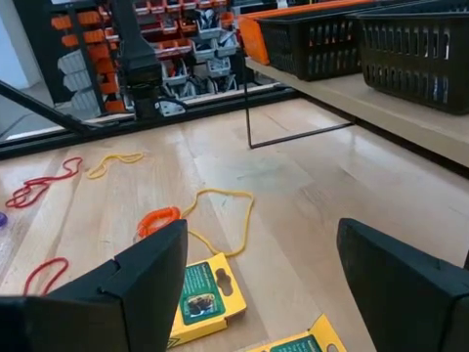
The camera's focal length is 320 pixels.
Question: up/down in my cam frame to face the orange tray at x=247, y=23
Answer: Move up in the image.

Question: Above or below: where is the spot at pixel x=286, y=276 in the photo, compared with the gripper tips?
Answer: In the photo, the spot at pixel x=286, y=276 is below the gripper tips.

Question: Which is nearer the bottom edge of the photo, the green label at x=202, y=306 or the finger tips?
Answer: The green label at x=202, y=306 is closer to the bottom edge than the finger tips.

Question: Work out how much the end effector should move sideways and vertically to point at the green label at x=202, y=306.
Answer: Adjust 0.035 meters left and 0.134 meters down.

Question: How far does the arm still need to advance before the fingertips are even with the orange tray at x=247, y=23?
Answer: 0.335 meters ahead.

